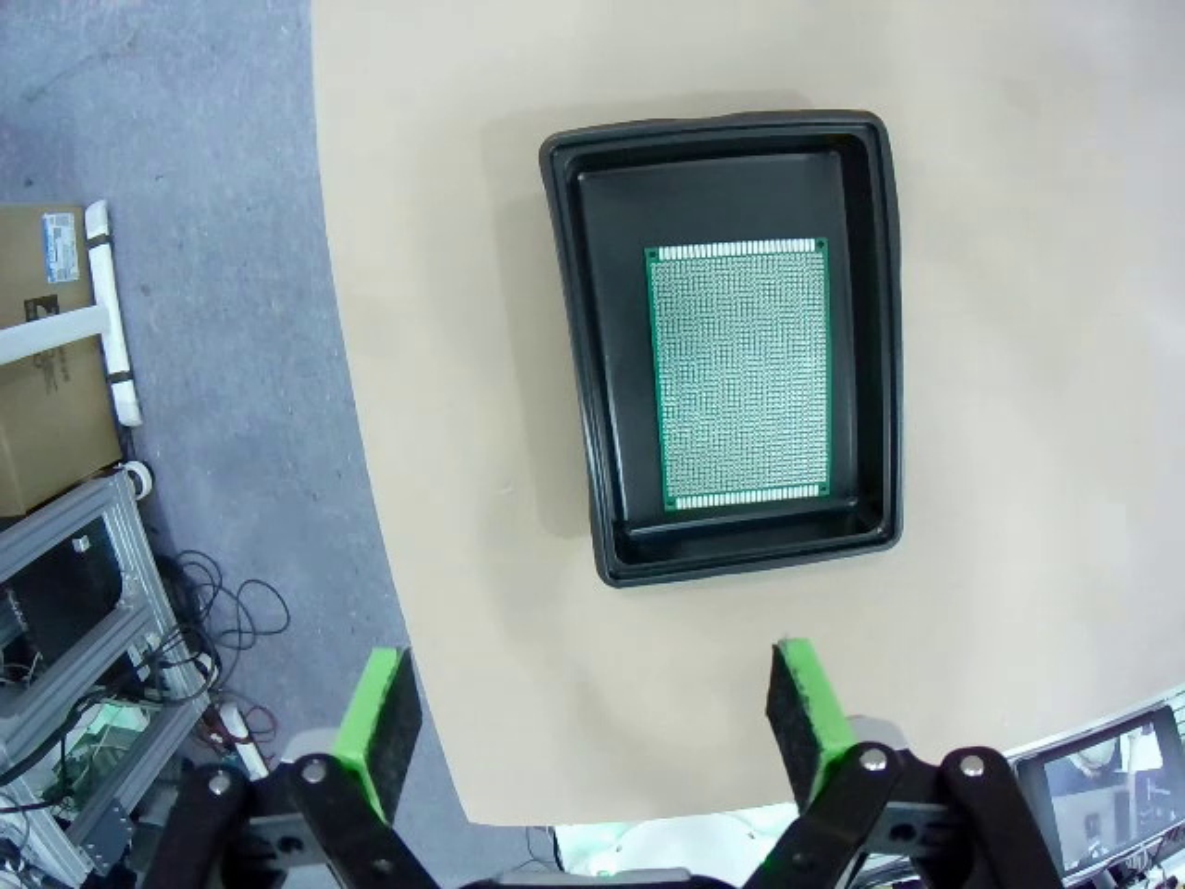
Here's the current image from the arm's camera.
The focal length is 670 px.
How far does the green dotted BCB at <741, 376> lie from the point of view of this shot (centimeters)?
About 28.9 centimeters.
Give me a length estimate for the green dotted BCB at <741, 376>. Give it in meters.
About 0.120 meters.
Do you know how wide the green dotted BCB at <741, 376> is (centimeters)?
About 7.8 centimeters.
